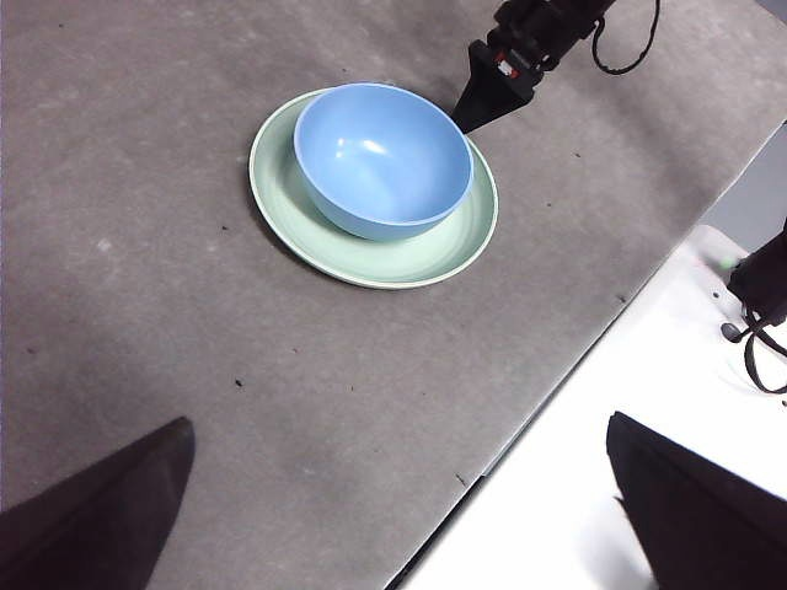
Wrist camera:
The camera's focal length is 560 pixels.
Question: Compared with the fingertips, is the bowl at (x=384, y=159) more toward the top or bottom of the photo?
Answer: Top

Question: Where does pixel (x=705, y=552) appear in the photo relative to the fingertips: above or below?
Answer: Below

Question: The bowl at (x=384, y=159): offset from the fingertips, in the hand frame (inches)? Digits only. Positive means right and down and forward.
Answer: [-0.7, -0.6, 14.7]

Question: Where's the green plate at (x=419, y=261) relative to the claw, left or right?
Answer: right

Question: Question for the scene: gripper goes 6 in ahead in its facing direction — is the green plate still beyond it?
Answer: Yes

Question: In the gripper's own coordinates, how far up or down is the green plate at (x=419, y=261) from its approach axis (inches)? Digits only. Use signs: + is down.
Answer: 2.2

